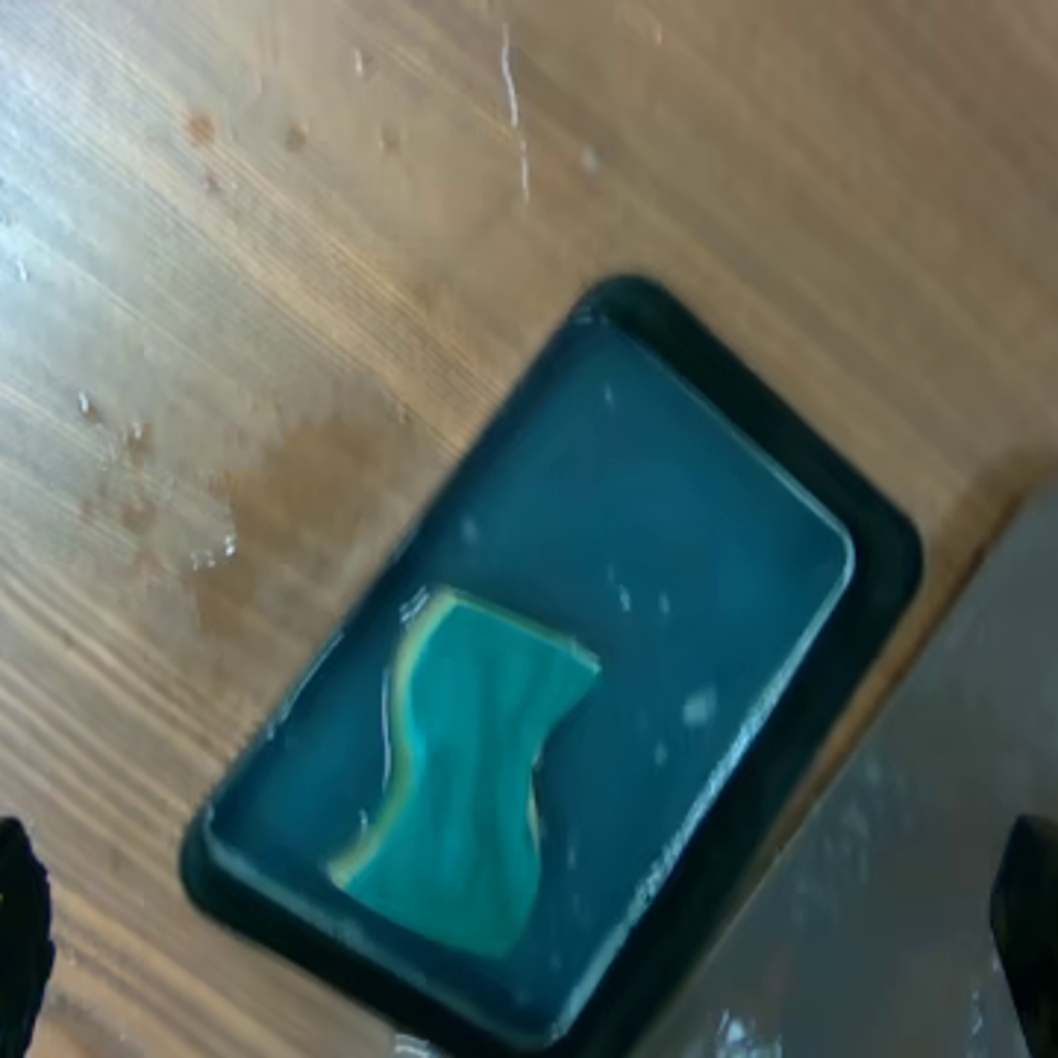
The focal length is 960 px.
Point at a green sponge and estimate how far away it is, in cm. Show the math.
Location: (462, 771)
Edges: (415, 931), (515, 614)
Size in the image = √((515 − 415)² + (931 − 614)²) = 332 px
True size ≈ 12.8 cm
Depth = focal length × true size ÷ size in the image = 960 × 12.8 ÷ 332 = 37.0 cm
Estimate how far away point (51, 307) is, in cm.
32.5
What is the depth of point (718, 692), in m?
0.406
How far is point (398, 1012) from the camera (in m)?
0.366
